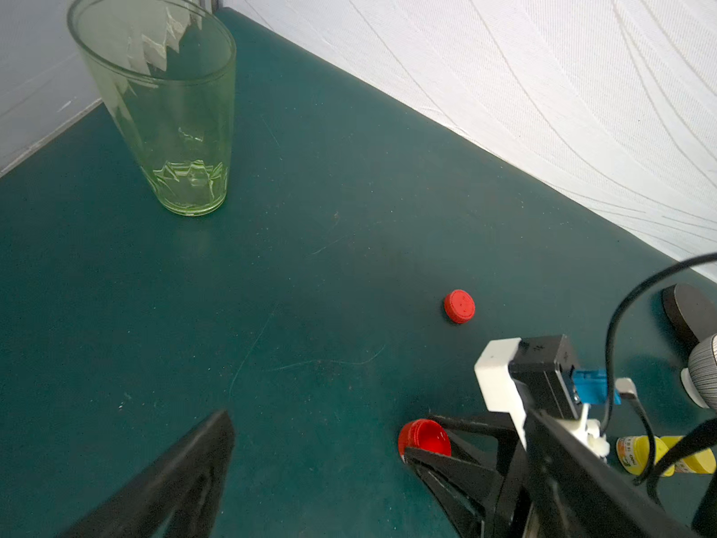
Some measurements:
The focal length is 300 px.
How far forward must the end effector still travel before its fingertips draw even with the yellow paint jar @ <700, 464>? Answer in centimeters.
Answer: 12.5 centimeters
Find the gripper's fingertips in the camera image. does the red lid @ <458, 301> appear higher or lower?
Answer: higher
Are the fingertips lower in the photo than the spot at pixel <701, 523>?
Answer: no
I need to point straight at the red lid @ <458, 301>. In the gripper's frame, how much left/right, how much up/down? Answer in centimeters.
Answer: 8.4 centimeters right; 9.8 centimeters down
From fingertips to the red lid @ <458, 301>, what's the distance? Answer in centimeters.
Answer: 24.9 centimeters
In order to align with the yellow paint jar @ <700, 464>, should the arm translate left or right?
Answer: right
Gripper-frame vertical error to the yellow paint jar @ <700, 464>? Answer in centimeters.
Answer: 22.8 centimeters down
